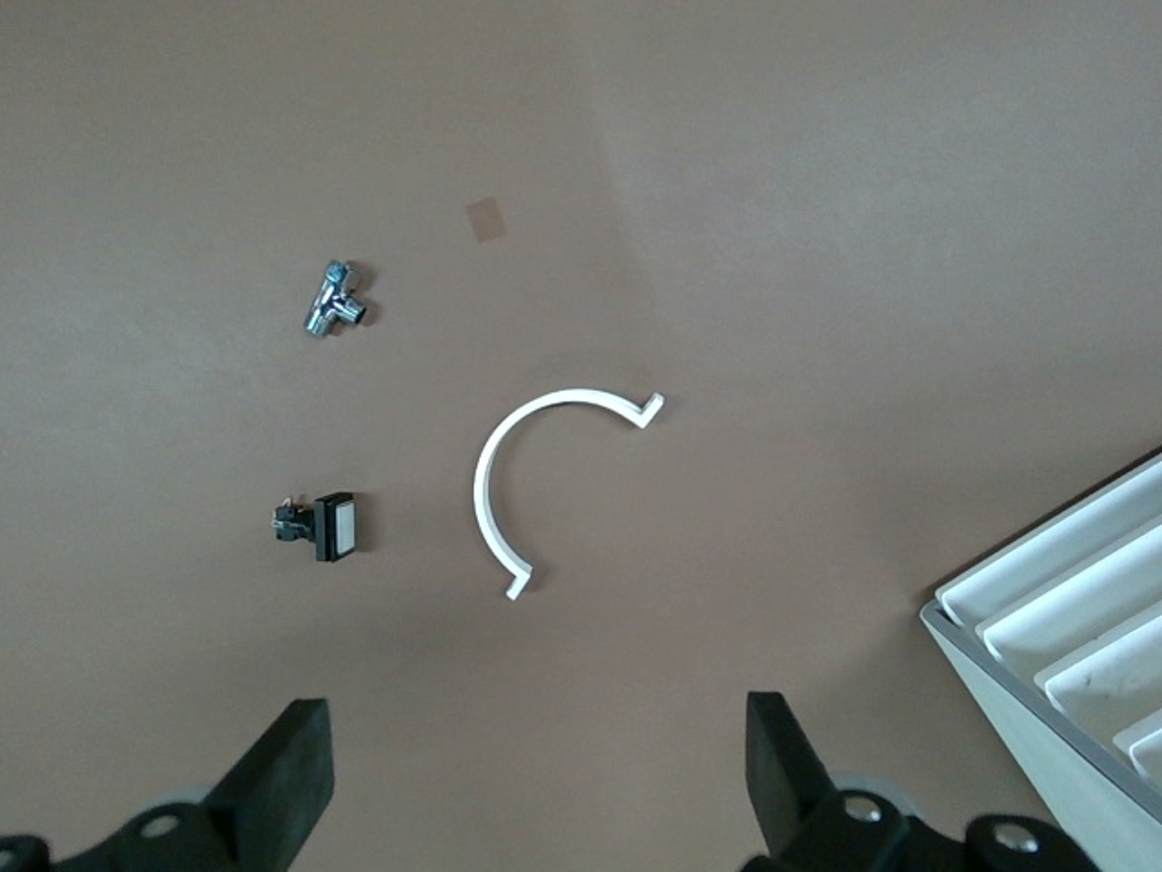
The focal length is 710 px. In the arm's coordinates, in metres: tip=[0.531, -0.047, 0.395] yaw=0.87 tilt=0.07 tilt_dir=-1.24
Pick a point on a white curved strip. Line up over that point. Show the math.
White curved strip: pixel (640, 416)
Where the gripper would land: (593, 446)
Error right in the image ≈ 0.036 m
Error up in the image ≈ 0.025 m
Image right, in the arm's axes = (cos(yaw), sin(yaw)) = (cos(0.87), sin(0.87)) = (0.645, 0.764)
Image up, in the arm's axes = (-sin(yaw), cos(yaw)) = (-0.764, 0.645)
Move = error right × image right + error up × image up = 0.036 × (0.645, 0.764) + 0.025 × (-0.764, 0.645) = (0.004, 0.044) m
Goal = tip + move = (0.531, -0.047) + (0.004, 0.044) = (0.535, -0.003) m
Length of the move = √(0.004² + 0.044²) = 0.044 m
Lined up to begin with (within 0.02 m)? 0.044 ≥ 0.02, so no
